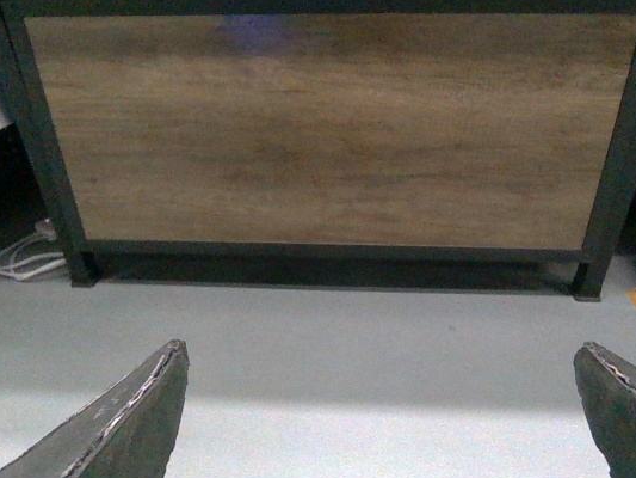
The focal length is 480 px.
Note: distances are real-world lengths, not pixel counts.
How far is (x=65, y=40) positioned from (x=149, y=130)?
184 mm

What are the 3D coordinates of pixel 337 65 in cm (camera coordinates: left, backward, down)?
(-3.1, -76.3, -27.7)

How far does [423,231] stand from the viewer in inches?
35.41

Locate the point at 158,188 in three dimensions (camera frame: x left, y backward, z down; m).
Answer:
(0.299, -0.907, -0.095)

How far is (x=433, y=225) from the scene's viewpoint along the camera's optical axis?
891mm

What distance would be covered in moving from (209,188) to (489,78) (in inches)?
20.57

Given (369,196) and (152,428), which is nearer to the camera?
(152,428)

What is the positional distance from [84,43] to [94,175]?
23.3 centimetres

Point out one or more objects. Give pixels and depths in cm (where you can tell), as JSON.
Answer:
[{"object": "grey floor", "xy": [351, 319]}, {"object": "wood panel", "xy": [339, 127], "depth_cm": 81.2}]

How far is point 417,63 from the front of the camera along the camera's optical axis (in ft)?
2.46

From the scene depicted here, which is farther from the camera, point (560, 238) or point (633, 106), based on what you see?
point (560, 238)

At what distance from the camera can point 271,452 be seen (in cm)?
66.4

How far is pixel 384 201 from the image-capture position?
875 millimetres

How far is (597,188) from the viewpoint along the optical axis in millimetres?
823

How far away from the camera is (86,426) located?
2.88 inches

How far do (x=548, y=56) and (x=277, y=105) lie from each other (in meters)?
0.44

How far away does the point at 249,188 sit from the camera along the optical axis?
88.7 centimetres

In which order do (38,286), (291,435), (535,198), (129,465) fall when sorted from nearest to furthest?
(129,465)
(291,435)
(535,198)
(38,286)
